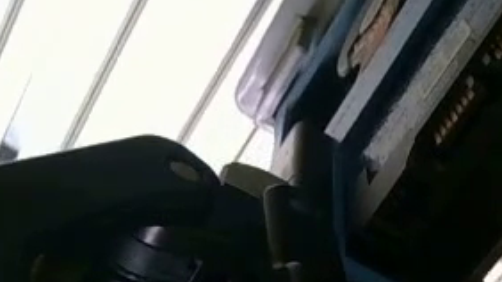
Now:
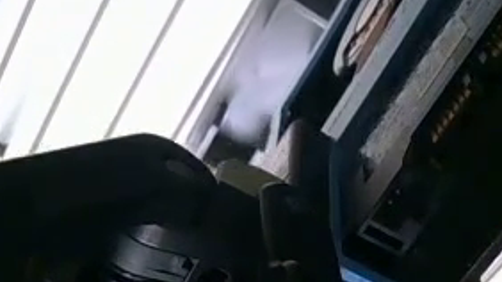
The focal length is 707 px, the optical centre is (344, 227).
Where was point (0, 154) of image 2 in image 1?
out of view
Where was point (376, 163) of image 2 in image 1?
moved
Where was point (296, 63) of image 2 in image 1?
out of view
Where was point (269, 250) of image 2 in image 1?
on the gripper
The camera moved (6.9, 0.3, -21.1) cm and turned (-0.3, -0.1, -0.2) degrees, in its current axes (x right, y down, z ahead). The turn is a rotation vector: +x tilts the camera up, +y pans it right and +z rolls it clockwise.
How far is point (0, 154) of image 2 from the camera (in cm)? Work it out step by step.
Match in image 1: out of view, so can't triangulate
Depth ≈ 50.5 cm
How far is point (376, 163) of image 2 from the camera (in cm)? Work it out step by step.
Match in image 1: it moved, so can't triangulate
Depth ≈ 13.4 cm
